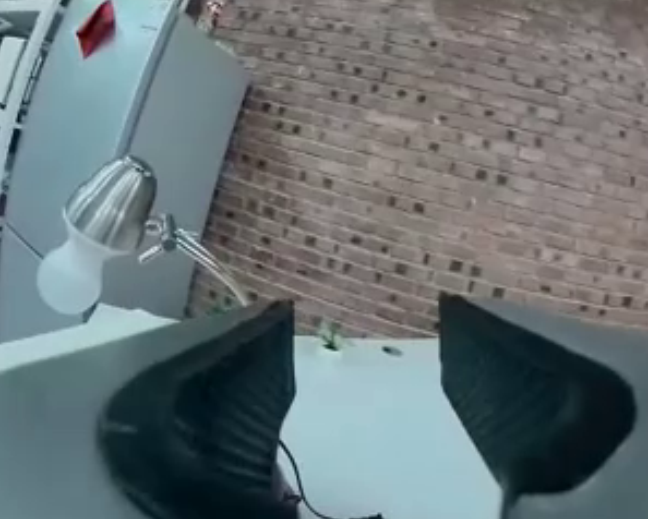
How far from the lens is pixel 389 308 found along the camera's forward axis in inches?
51.04

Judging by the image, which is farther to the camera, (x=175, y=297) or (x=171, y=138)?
(x=175, y=297)

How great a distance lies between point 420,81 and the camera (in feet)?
3.661

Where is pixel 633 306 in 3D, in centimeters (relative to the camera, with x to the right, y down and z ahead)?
(121.4, 29.4, 105.7)

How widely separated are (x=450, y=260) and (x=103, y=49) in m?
1.367

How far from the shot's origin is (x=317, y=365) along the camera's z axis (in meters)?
0.828

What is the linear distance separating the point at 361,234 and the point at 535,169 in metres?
0.723

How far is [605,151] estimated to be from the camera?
38.37 inches

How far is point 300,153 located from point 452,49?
2.532ft

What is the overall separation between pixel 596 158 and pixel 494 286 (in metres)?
0.655

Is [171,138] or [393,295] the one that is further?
[393,295]

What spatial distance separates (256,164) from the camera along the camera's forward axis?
1.346m

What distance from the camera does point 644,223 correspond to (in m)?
0.984

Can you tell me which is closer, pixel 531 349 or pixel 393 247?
pixel 531 349

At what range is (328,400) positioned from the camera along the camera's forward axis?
0.700m

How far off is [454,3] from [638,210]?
117.4cm

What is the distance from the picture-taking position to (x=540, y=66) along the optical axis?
3.203ft

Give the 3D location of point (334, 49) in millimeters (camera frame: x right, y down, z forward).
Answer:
(28, -868, 1181)

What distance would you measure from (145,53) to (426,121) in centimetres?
99.4

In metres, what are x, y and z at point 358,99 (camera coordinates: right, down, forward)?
(0.131, -0.629, 1.191)

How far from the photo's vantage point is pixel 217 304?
4.880 feet
